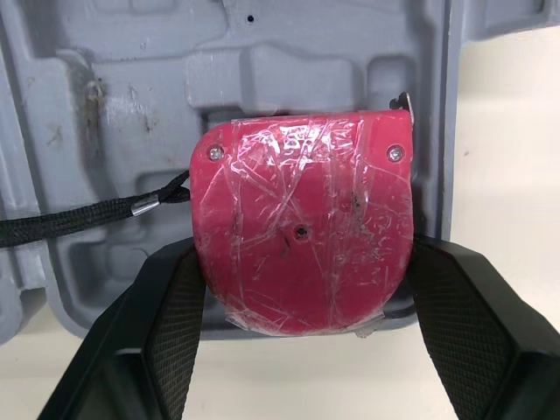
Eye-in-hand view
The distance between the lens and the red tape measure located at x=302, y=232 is 85 millimetres.
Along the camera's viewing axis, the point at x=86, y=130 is 97 millimetres out.
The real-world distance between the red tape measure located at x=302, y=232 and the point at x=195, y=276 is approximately 29 millimetres.
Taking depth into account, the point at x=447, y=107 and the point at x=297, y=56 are 41 millimetres apart.
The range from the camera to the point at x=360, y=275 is 87 millimetres.
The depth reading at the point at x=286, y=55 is 87 millimetres.
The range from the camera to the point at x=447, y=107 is 87 millimetres.
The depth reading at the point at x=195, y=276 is 87 millimetres.
